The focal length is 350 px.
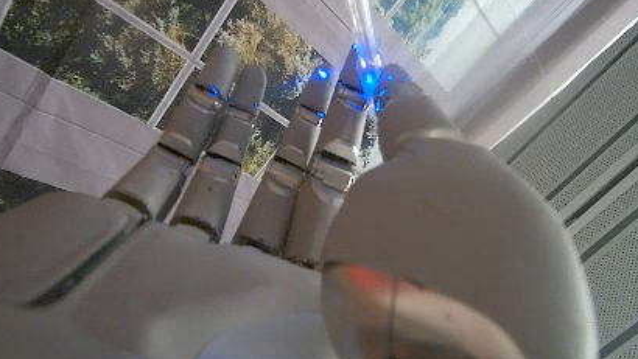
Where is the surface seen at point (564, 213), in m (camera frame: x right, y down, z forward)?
(0.808, 0.102, 1.190)

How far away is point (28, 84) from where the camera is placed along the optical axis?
0.42m

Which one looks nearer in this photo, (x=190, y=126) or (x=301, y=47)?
(x=190, y=126)

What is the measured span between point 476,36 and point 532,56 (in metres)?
0.14

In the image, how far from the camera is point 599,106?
1232 millimetres

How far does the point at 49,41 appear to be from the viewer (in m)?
0.40

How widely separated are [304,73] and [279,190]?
438mm

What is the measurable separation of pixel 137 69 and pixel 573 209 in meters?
1.31

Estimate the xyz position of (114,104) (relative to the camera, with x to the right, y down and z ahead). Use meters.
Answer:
(-0.283, -0.096, 0.465)

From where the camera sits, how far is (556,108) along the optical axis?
4.343ft

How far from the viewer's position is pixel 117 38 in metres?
0.42

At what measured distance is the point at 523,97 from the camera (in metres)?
0.67

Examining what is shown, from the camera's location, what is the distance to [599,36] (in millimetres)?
637

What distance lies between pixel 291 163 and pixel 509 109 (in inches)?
26.49

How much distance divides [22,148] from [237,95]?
483mm

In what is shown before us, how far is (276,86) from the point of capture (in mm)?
530

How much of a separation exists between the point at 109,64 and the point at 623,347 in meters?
1.34

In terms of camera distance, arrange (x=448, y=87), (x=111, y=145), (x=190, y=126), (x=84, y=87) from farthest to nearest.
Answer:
(x=448, y=87)
(x=111, y=145)
(x=84, y=87)
(x=190, y=126)

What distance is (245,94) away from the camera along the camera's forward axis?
0.478 feet

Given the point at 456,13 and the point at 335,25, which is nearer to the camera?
the point at 335,25

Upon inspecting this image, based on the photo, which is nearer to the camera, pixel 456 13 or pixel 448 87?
pixel 456 13

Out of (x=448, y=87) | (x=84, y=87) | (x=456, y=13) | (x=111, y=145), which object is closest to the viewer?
(x=84, y=87)

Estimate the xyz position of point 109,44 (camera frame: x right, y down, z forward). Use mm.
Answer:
(-264, -157, 420)
